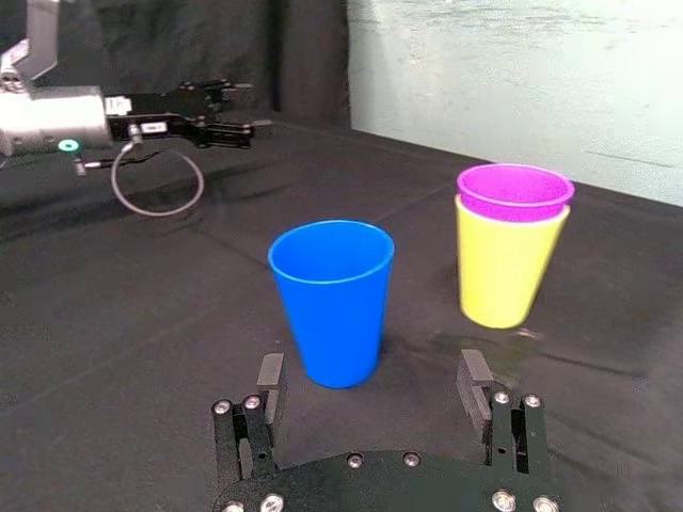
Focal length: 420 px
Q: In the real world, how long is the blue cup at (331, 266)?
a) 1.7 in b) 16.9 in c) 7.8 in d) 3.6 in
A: d
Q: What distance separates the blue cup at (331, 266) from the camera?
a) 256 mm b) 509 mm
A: a
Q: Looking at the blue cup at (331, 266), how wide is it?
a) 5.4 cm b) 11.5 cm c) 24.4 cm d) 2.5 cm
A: a
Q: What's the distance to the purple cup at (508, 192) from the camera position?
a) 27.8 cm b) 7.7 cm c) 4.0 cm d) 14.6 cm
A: a
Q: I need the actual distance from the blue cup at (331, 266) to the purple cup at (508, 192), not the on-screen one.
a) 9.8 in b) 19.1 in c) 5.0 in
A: c
